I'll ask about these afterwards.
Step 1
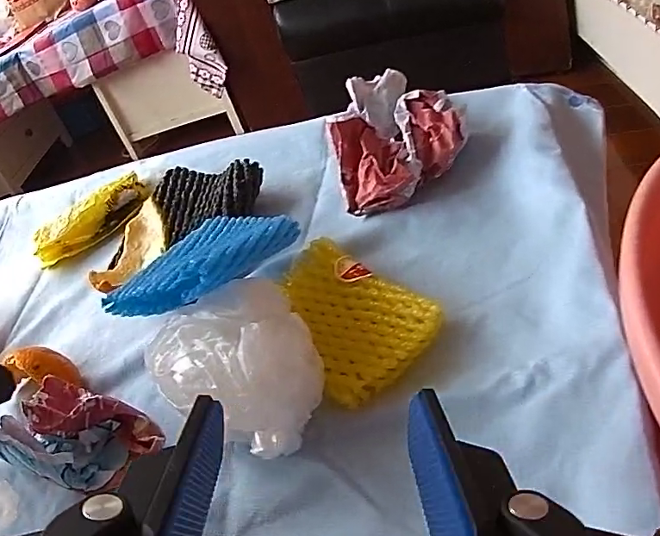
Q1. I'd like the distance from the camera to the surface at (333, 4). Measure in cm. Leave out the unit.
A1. 114.2

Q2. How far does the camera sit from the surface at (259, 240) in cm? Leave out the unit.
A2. 21.7

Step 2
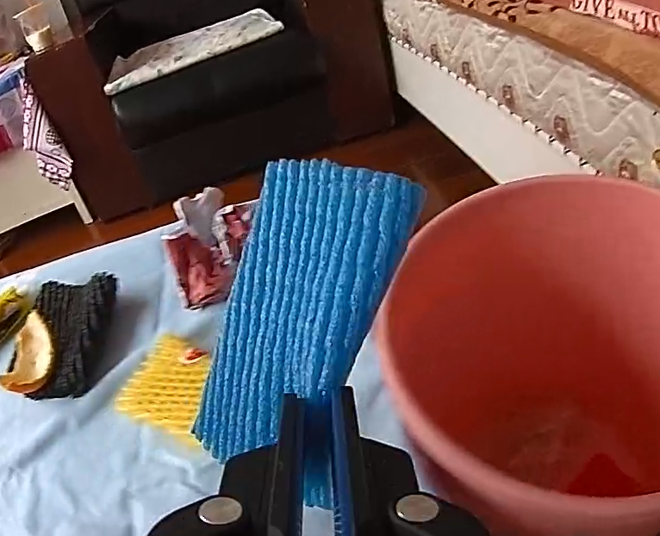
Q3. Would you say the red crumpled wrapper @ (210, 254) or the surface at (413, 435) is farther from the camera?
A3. red crumpled wrapper @ (210, 254)

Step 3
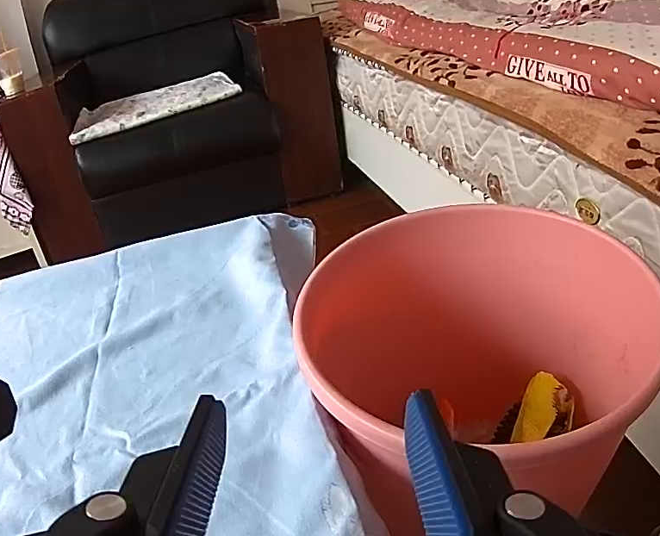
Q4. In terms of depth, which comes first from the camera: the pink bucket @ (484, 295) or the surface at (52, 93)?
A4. pink bucket @ (484, 295)

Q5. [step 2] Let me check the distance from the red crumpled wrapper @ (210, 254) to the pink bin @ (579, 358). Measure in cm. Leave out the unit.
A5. 28.3

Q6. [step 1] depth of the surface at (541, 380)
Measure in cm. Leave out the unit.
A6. 17.4

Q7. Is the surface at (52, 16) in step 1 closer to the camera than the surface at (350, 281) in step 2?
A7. Nope

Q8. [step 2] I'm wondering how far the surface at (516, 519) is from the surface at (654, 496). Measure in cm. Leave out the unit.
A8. 6.0

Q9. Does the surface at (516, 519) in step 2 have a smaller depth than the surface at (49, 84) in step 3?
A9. Yep

